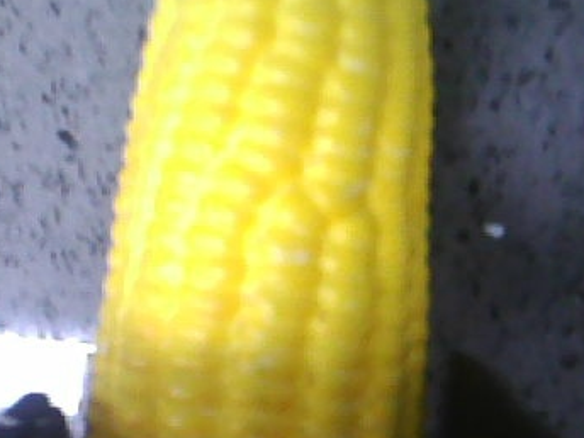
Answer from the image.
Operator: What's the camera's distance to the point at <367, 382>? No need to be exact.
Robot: 11 cm
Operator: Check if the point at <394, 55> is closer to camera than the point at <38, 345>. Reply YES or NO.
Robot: YES
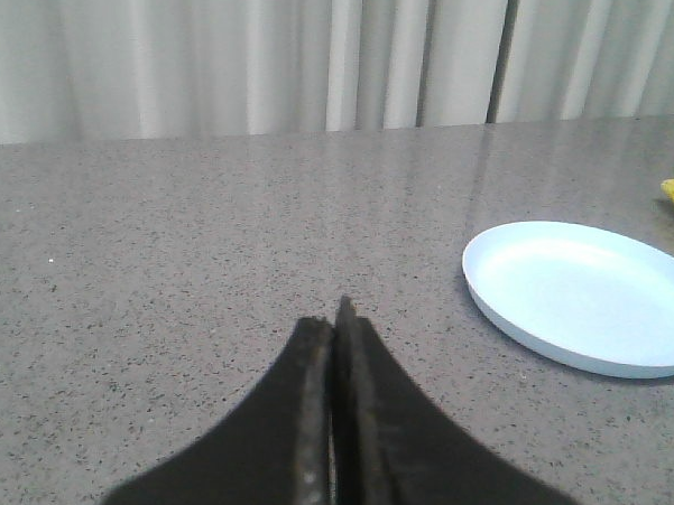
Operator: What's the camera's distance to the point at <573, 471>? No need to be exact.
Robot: 29 cm
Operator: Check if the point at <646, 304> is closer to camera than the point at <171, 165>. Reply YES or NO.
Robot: YES
